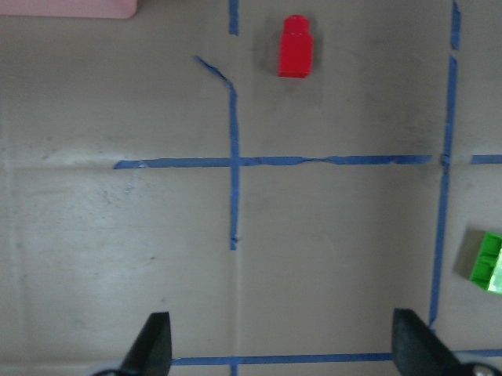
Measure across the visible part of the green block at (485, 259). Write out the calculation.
Physical size ≈ 6.5 cm
Endpoints: (485, 233), (485, 290)
Size in pixels = 290 - 233 = 57 px
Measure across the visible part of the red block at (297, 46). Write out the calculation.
Physical size ≈ 3.1 cm
Endpoints: (281, 45), (312, 47)
Size in pixels = √((312 - 281)² + (47 - 45)²) = 31 px
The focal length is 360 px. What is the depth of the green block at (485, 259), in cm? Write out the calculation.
Depth = focal length × physical size / size in pixels = 360 × 6.5 / 57 = 41.1 cm
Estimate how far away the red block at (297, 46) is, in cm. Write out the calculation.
Depth = focal length × physical size / size in pixels = 360 × 3.1 / 31 = 36.0 cm
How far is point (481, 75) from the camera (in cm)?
39.8
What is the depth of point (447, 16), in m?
0.39
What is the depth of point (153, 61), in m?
0.39
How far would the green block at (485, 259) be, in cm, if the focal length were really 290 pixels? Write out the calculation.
Depth = focal length × physical size / size in pixels = 290 × 6.5 / 57 = 33.1 cm
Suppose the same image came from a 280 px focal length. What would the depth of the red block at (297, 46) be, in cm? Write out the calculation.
Depth = focal length × physical size / size in pixels = 280 × 3.1 / 31 = 28.0 cm
